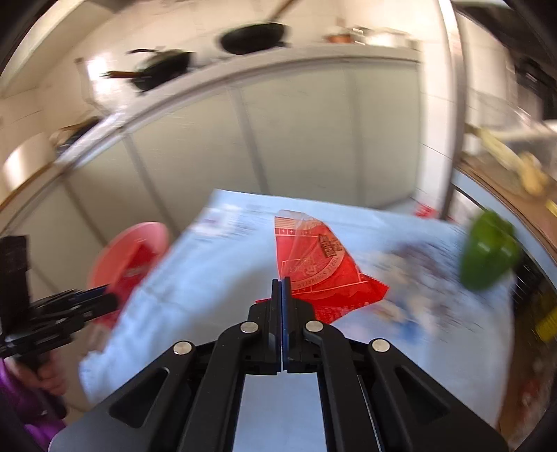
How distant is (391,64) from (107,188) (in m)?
1.187

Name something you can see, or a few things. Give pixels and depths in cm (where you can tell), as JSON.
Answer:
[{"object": "red snack wrapper", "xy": [319, 264]}, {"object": "tablecloth", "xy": [216, 264], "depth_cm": 30.3}, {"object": "pink bin", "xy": [129, 250]}, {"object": "green pepper", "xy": [487, 254]}]

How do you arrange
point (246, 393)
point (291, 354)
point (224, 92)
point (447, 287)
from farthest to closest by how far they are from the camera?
point (224, 92) → point (447, 287) → point (246, 393) → point (291, 354)

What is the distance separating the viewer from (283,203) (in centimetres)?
35.8

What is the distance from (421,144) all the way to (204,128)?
0.934 m

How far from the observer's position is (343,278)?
13.4 cm

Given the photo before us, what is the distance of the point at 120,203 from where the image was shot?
0.666 m

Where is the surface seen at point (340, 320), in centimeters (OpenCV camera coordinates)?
(6.4, 9.6, 20.2)

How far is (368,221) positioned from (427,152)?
2.771 ft

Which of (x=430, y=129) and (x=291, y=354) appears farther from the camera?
(x=430, y=129)

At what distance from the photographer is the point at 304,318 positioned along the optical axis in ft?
0.285

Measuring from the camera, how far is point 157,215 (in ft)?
2.433

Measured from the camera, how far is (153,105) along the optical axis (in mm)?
499

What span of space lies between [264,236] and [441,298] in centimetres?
25.8

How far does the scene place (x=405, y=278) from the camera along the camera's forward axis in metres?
0.213

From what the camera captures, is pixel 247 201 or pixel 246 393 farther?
pixel 247 201

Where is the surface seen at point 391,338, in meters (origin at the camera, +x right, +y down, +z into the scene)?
(0.111, 0.109, 0.170)

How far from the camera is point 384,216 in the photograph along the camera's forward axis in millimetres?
279
